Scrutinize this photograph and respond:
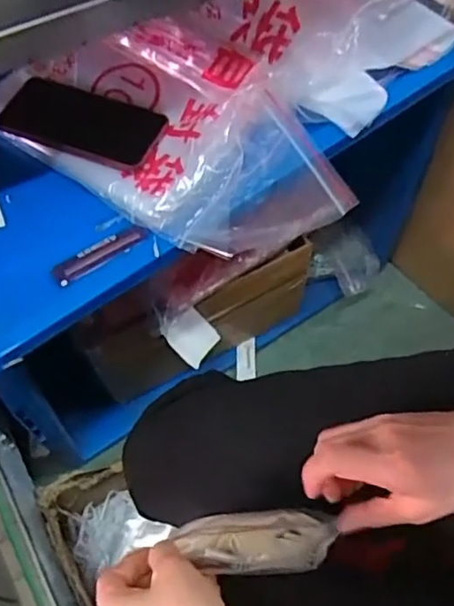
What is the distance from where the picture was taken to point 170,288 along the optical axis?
0.755m

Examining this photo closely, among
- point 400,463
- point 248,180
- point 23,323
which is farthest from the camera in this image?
point 248,180

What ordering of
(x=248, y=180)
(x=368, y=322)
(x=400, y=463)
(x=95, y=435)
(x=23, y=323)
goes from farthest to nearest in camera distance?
(x=368, y=322) > (x=95, y=435) > (x=248, y=180) > (x=23, y=323) > (x=400, y=463)

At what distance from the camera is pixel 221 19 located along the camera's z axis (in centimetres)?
66.2

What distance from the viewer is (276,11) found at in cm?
61.6

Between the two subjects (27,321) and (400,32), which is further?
(400,32)

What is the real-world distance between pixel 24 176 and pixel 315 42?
32.0 centimetres

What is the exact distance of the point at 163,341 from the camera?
0.779 m

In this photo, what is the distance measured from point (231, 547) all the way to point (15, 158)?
0.443m

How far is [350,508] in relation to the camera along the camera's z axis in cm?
41.4

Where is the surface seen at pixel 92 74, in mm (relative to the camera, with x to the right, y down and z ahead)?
(-146, -243, 646)

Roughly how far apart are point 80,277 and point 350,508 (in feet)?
0.993

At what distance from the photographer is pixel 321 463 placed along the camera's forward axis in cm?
37.7

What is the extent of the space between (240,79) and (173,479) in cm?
38.7

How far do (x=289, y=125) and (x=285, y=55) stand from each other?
0.082 m

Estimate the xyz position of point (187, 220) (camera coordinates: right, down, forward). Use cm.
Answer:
(-3.7, -7.4, 54.5)

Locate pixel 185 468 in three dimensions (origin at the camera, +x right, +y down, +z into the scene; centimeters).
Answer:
(-3.5, 13.6, 47.9)

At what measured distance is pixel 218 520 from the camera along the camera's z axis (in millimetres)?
459

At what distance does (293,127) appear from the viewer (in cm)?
58.4

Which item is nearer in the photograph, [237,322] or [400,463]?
[400,463]

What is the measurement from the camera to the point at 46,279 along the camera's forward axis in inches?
21.46

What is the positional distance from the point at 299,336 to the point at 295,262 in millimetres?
175

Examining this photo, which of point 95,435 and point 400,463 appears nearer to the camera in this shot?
point 400,463
